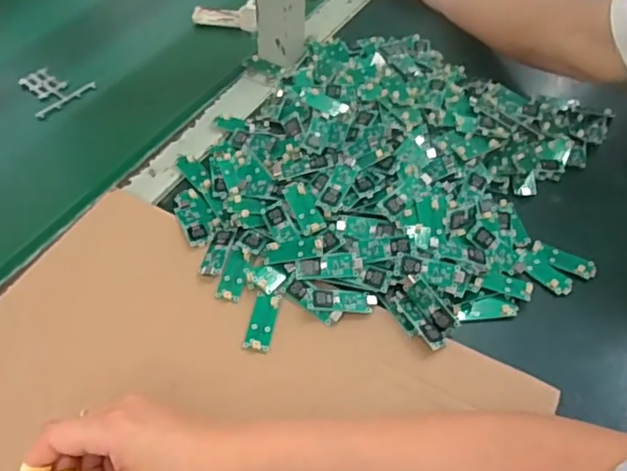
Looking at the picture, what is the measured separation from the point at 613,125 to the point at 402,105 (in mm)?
226

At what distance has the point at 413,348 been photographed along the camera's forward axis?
427 millimetres

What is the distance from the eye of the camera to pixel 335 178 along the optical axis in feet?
1.59

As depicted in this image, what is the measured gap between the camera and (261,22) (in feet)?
1.98

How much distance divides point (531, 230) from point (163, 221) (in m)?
0.32

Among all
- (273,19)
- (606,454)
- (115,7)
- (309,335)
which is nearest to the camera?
(606,454)

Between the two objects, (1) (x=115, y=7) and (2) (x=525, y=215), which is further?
(1) (x=115, y=7)

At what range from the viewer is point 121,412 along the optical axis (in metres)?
0.32

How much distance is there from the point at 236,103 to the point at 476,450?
406mm

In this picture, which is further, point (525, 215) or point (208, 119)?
point (208, 119)

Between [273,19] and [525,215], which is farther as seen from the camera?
[273,19]

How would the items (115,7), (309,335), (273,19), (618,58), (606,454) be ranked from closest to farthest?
(606,454) < (309,335) < (618,58) < (273,19) < (115,7)

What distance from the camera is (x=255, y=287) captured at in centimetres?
44.8

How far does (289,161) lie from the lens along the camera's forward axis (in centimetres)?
51.5

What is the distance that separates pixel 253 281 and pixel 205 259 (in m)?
0.04

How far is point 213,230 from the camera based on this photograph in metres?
0.48

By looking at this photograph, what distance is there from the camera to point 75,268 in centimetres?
46.0

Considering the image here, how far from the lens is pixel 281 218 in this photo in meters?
0.47

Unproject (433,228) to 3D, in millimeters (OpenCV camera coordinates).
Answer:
(97, -6, 471)

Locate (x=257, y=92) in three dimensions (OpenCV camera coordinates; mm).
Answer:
(-58, -148, 603)

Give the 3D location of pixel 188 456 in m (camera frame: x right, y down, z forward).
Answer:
(-0.069, 0.122, 0.321)

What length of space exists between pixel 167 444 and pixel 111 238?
0.695 feet

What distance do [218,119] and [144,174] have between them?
0.09 m
